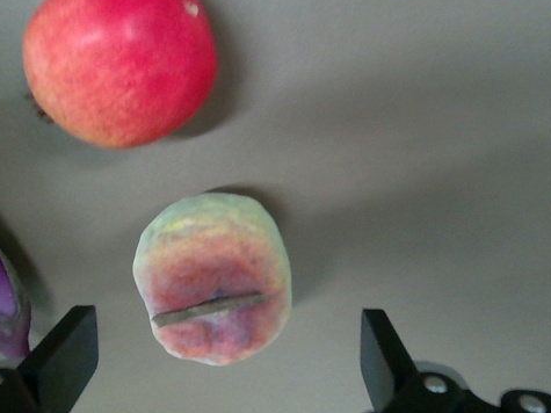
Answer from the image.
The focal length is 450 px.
Which side of the image, left or right, is nearer to the red fruit at pixel (118,52)? Return JSON.
Answer: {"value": "left"}
If columns are counted from the image's left edge, is the red fruit at pixel (118,52)'s column number minus the peach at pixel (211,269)'s negative or positive? Return JSON.
Answer: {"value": "negative"}
